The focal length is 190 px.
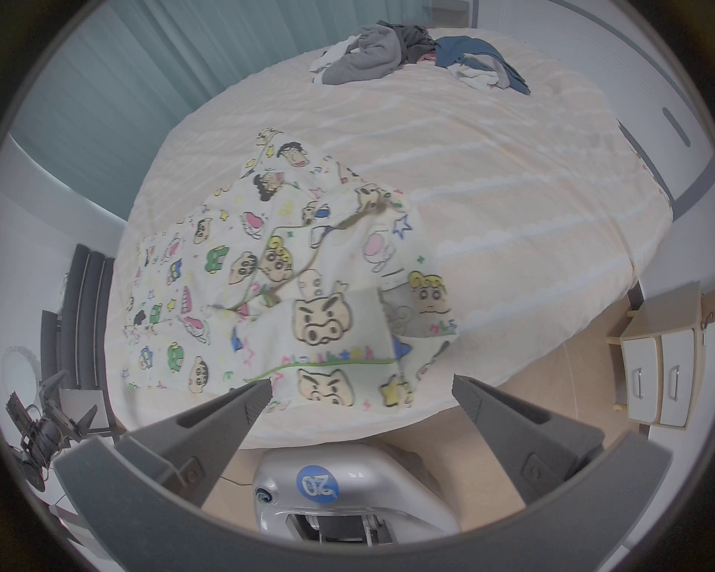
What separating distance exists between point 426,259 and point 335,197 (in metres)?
0.12

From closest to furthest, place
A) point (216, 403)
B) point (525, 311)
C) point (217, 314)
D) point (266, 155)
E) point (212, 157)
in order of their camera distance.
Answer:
point (216, 403), point (525, 311), point (217, 314), point (266, 155), point (212, 157)

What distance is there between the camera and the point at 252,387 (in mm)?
76

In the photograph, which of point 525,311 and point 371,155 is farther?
point 371,155

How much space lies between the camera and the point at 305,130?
292mm

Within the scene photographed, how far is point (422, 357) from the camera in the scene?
15.0 centimetres

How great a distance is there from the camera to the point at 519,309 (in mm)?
163

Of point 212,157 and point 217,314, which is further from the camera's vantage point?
point 212,157

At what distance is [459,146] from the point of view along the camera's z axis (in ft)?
0.73

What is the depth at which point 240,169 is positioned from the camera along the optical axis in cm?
29.7

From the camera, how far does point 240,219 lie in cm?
25.6

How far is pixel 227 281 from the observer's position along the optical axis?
0.721 feet

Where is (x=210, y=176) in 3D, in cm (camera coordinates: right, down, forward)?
(-31.8, -23.8, 32.0)

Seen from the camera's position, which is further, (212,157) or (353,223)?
(212,157)

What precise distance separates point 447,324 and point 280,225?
0.21 metres

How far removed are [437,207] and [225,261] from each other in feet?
0.92

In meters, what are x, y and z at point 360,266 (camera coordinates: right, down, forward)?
(0.003, -0.020, 0.197)

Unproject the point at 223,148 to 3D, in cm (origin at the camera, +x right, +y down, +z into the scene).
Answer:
(-32.4, -33.2, 34.5)

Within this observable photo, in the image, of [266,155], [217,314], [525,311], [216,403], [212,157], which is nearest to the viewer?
[216,403]

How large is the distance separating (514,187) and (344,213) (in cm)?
22.6

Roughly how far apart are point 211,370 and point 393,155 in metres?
0.37

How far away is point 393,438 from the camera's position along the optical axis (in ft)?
1.60

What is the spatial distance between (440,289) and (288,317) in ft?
0.44
